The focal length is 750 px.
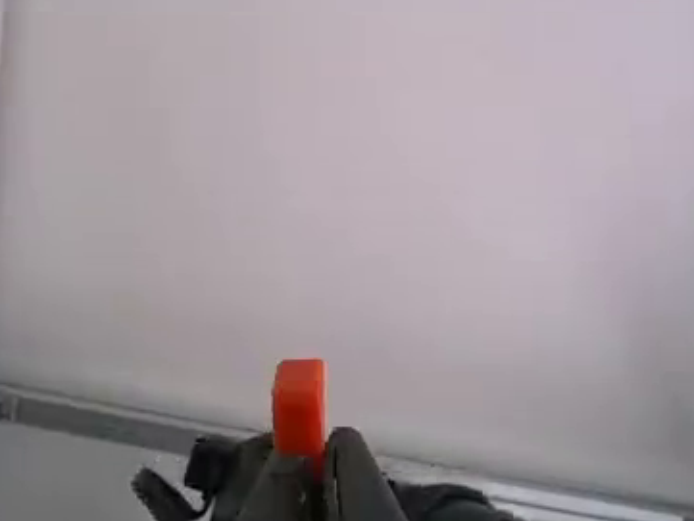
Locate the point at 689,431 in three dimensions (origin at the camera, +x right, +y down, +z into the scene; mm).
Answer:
(444, 221, 1009)

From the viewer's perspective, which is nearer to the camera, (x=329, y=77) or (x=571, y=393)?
(x=329, y=77)

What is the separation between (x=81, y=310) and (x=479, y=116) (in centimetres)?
55.4

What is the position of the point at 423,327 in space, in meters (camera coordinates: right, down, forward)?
(0.097, 0.084, 0.969)

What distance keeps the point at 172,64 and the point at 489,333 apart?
51.6 cm

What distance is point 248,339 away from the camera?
968 mm

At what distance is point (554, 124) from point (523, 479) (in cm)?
47.1

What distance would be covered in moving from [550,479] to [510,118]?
48.5 cm

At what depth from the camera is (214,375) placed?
38.61 inches

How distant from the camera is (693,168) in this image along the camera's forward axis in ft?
3.002

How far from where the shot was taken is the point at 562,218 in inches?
36.64

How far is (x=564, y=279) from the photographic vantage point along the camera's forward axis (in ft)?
3.122

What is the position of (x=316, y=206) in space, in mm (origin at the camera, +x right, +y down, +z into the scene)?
(-39, -67, 923)

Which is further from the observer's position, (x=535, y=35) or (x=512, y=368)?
(x=512, y=368)

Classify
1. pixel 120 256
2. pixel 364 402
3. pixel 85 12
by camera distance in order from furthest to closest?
pixel 364 402 > pixel 120 256 > pixel 85 12

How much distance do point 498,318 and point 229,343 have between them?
343mm

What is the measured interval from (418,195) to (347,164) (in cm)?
9.5

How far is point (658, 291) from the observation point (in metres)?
0.956

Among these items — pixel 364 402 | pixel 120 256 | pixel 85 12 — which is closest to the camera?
pixel 85 12

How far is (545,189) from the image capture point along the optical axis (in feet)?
3.021

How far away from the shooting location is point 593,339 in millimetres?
973

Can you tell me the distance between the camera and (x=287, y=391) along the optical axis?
0.082m

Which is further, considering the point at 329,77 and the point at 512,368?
the point at 512,368
